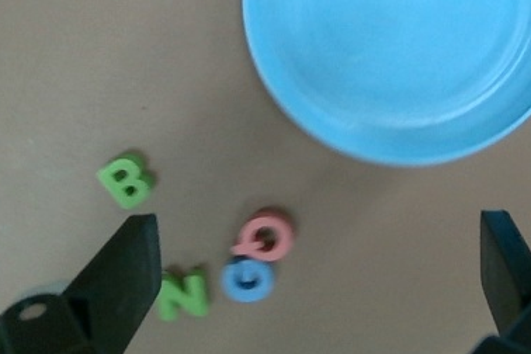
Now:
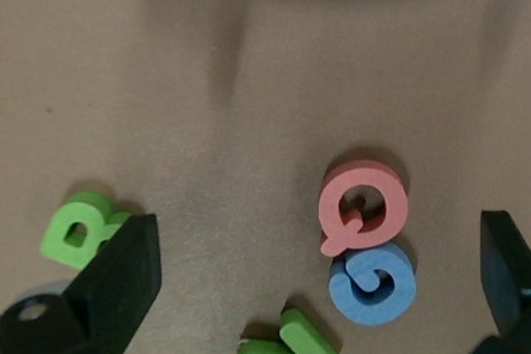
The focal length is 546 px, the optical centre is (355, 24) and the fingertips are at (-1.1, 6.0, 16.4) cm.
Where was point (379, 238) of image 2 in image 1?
[265, 257]
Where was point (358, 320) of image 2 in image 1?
[229, 293]
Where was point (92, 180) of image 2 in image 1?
[142, 151]
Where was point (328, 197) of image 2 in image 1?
[252, 224]
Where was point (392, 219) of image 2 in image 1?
[277, 251]
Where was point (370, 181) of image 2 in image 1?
[277, 228]
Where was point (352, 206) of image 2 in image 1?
[261, 235]
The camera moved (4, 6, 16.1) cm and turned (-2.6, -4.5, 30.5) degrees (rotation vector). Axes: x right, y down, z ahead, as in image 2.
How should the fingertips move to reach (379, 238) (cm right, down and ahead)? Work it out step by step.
Same point in image 1: (265, 257)
Lens distortion: small
With the camera's turn undone = (265, 257) rotated by (2.6, 4.5, -30.5) degrees = (429, 231)
Shift in x = 429 - 379 = 50 px
Pixels from centre = 429 - 355 = 74 px
Depth = (focal length × move right - pixels from centre × move ahead) / shift = (546 × 4 - 74 × 16.1) / 50 = (2184 - 1191.4) / 50 = 992.6 / 50 = 19.9 cm
Right of the camera = (x - centre x) × depth / focal length = (379 - 355) × 19.9 / 546 = 0.9 cm
Down from the camera = (y - centre y) × depth / focal length = (238 - 24) × 19.9 / 546 = 7.8 cm
Offset = (right, down, depth) - fingertips = (0.9, 7.8, 19.9) - (-1.1, 6.0, 16.4) = (2.0, 1.8, 3.5) cm
Is that point where the fingertips would close? no
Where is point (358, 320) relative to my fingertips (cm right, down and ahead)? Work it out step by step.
Same point in image 1: (229, 293)
Lens distortion: small
With the camera's turn undone = (229, 293) rotated by (2.6, 4.5, -30.5) degrees = (416, 278)
Shift in x = 416 - 358 = 58 px
Pixels from centre = 416 - 355 = 61 px
Depth = (focal length × move right - pixels from centre × move ahead) / shift = (546 × 4 - 61 × 16.1) / 58 = (2184 - 982.1) / 58 = 1201.9 / 58 = 20.7 cm
Right of the camera = (x - centre x) × depth / focal length = (358 - 355) × 20.7 / 546 = 0.1 cm
Down from the camera = (y - centre y) × depth / focal length = (320 - 24) × 20.7 / 546 = 11.2 cm
Offset = (right, down, depth) - fingertips = (0.1, 11.2, 20.7) - (-1.1, 6.0, 16.4) = (1.2, 5.2, 4.3) cm
Is that point where the fingertips would close? no
